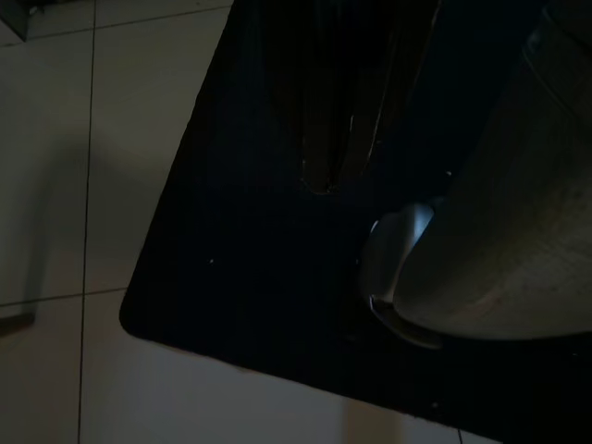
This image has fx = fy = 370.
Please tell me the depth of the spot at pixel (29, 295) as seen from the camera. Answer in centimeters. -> 77.0 centimeters
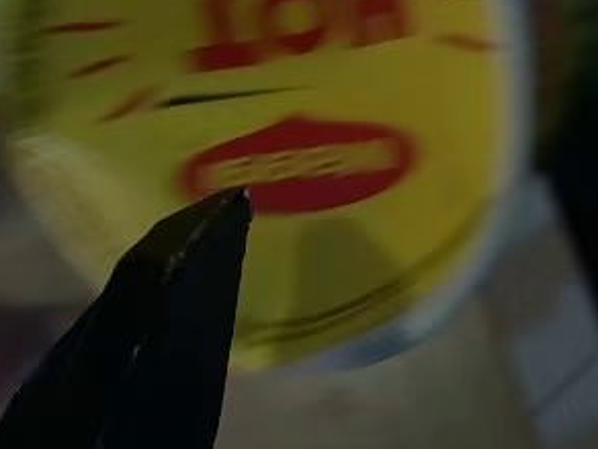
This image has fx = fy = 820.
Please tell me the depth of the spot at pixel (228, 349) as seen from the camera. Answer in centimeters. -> 10.6 centimeters
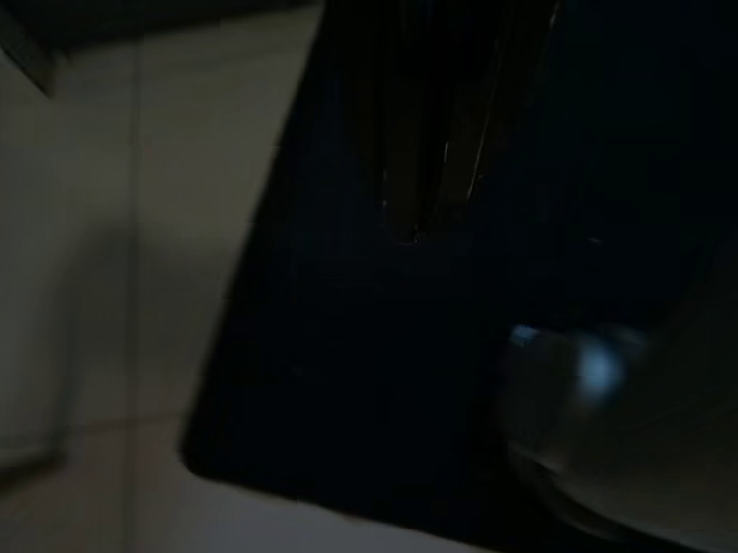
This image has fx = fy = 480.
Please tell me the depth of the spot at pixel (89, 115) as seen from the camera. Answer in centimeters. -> 91.9 centimeters
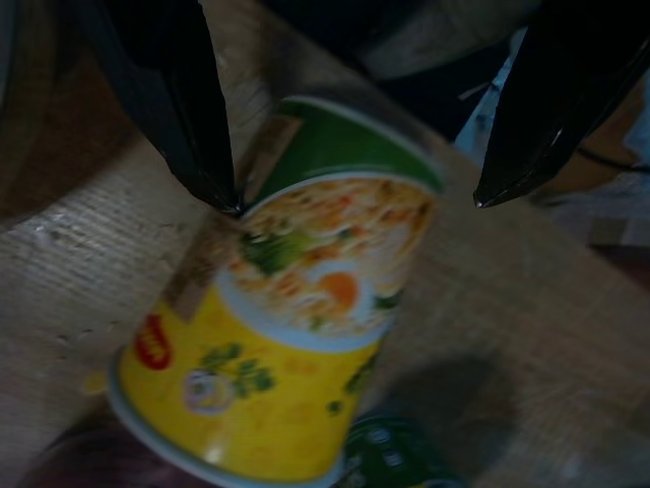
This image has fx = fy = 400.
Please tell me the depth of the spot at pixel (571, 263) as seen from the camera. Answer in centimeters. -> 22.9 centimeters
